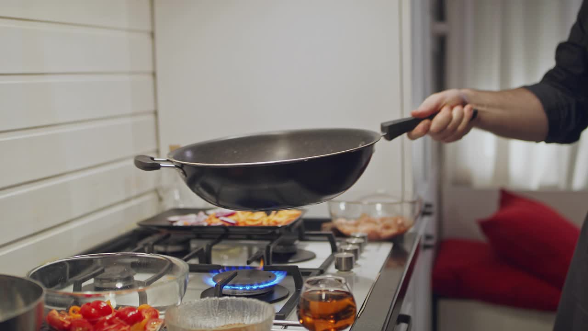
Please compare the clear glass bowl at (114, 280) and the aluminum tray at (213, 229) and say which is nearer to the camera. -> The clear glass bowl is closer to the camera.
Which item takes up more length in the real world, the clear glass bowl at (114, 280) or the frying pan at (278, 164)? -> Going with the frying pan.
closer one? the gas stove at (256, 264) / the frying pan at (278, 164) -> The frying pan, it seems.
